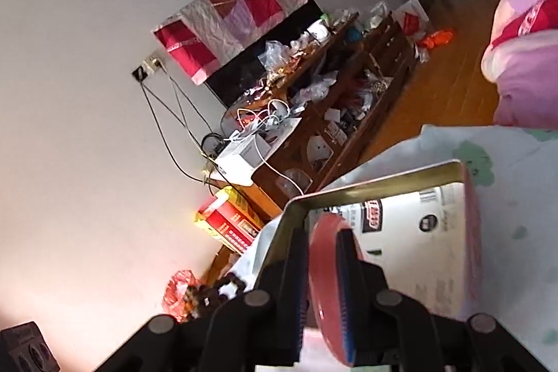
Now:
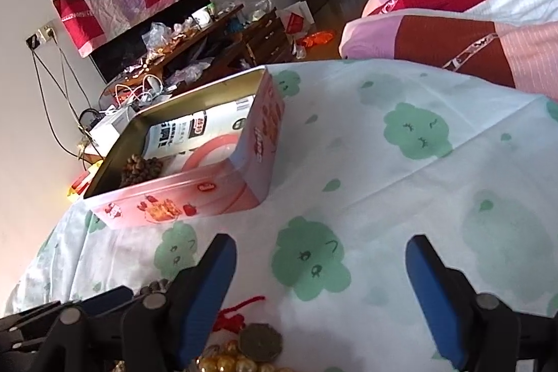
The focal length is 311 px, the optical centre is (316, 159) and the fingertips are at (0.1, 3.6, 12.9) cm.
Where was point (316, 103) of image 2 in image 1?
[517, 204]
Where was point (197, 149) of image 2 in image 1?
[379, 253]
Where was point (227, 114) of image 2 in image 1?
[409, 207]
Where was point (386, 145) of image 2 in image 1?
out of view
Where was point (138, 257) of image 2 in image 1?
out of view
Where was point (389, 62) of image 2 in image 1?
out of view
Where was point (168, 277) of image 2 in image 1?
out of view
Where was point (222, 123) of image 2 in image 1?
[404, 219]
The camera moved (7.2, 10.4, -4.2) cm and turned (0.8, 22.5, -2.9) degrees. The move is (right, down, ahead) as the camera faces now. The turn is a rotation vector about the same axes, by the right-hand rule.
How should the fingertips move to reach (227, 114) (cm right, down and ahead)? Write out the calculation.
Same point in image 1: (409, 207)
Lens distortion: small
Corrected for the turn = (409, 207) rotated by (-0.8, -22.5, 2.9) degrees = (282, 211)
Shift in y = 211 - 114 = 97 px
Pixels from centre = 211 - 159 = 52 px
Depth = (focal length * move down - pixels from centre * move ahead) / shift = (311 * 10.4 - 52 * (-4.2)) / 97 = (3234.4 - (-218.4)) / 97 = 3452.8 / 97 = 35.6 cm
Right of the camera ≈ -10.5 cm
Down from the camera ≈ -5.3 cm
From the fingertips = (right, down, depth) - fingertips = (-10.5, -5.3, 35.6) - (0.1, 3.6, 12.9) = (-10.6, -8.9, 22.7) cm
Is that point where the fingertips would close? no
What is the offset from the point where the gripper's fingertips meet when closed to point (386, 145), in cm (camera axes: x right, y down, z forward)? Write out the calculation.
Same point in image 1: out of view, so can't triangulate
Estimated depth ≈ 22.4 cm
Right of the camera = (x - centre x) * depth / focal length = (386 - 316) * 22.4 / 311 = 5.0 cm
Down from the camera = (y - centre y) * depth / focal length = (145 - 159) * 22.4 / 311 = -1.0 cm
From the fingertips = (right, down, depth) - fingertips = (5.0, -1.0, 22.4) - (0.1, 3.6, 12.9) = (4.9, -4.6, 9.5) cm
Is that point where the fingertips would close? no
